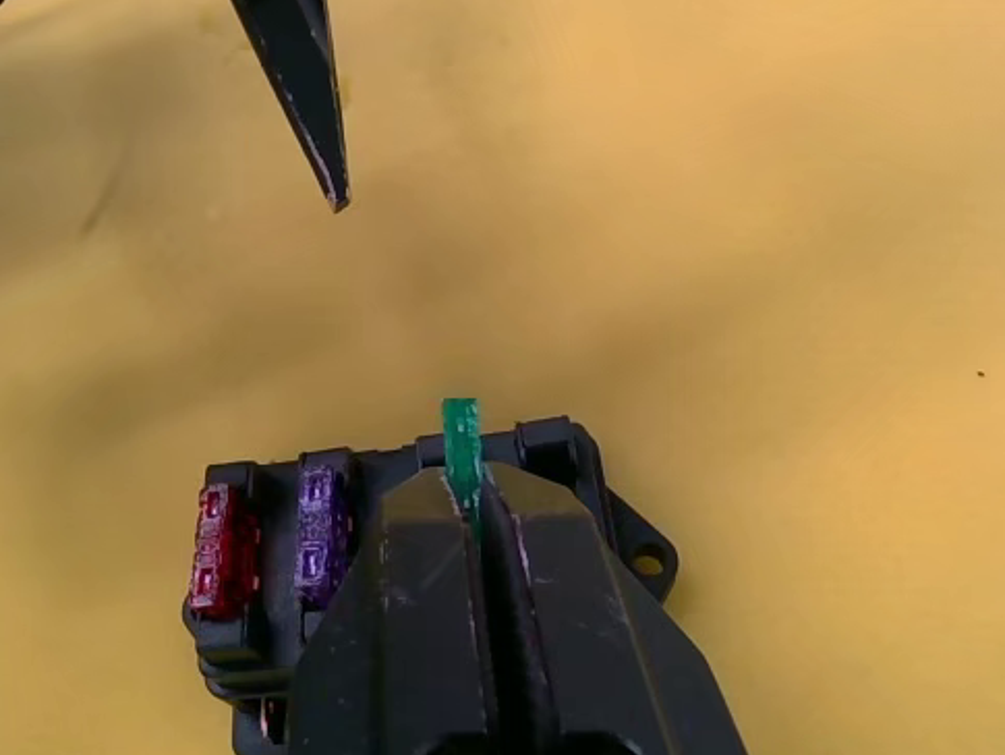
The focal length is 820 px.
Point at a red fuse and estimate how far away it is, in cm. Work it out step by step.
Pixel: (224, 577)
Endpoints: (219, 621), (236, 487)
Apparent size = sqrt((236 - 219)^2 + (621 - 487)^2) = 135 px
Physical size ≈ 2.1 cm
Depth = focal length * physical size / apparent size = 820 * 2.1 / 135 = 12.8 cm
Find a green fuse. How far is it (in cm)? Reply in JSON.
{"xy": [461, 409], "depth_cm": 10.7}
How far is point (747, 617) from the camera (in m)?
0.12
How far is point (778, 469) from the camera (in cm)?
13.3
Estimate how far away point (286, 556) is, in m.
0.13
